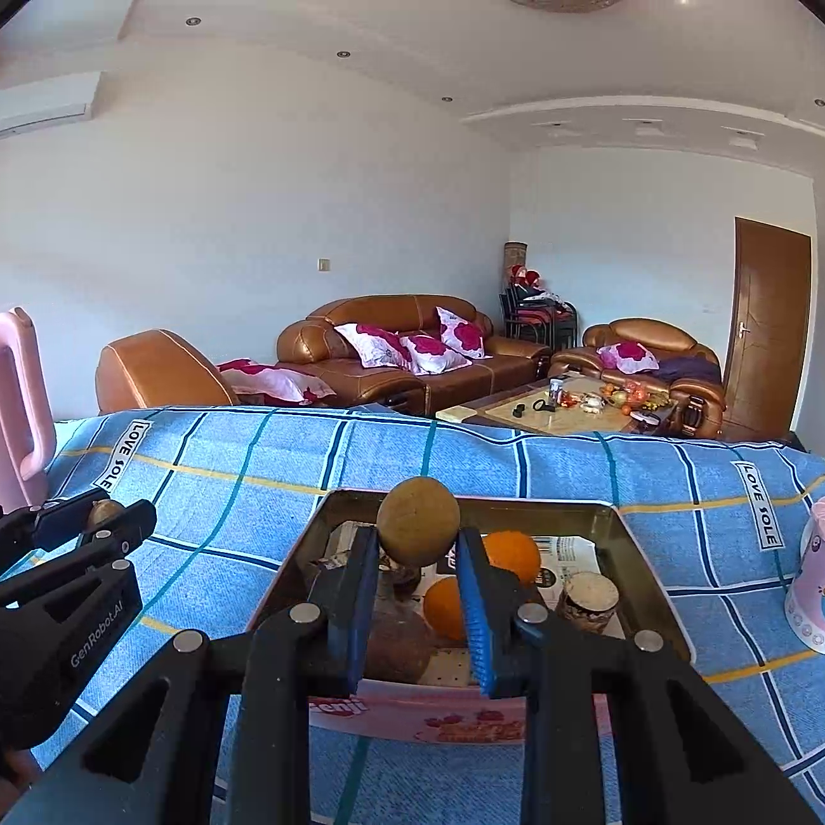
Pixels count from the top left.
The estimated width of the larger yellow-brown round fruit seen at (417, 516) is 27 mm.
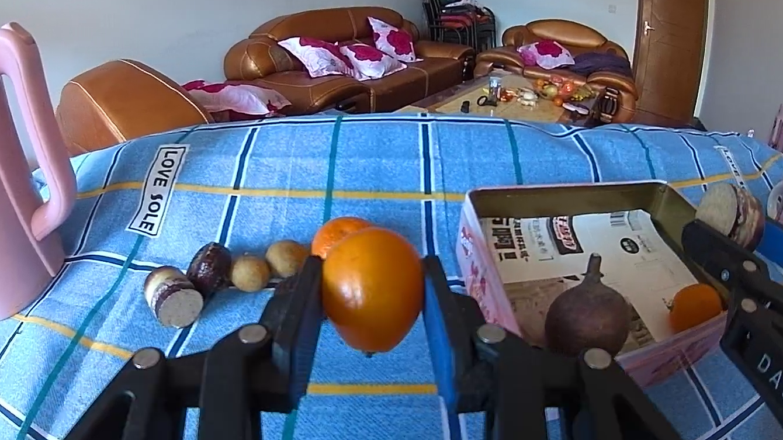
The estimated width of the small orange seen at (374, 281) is 31 mm.
